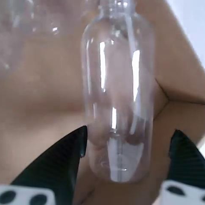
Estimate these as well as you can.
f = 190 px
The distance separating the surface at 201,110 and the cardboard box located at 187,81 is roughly 2.5 cm.
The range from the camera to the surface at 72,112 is 15.5 cm.
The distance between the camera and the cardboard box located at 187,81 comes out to 14.5 cm.
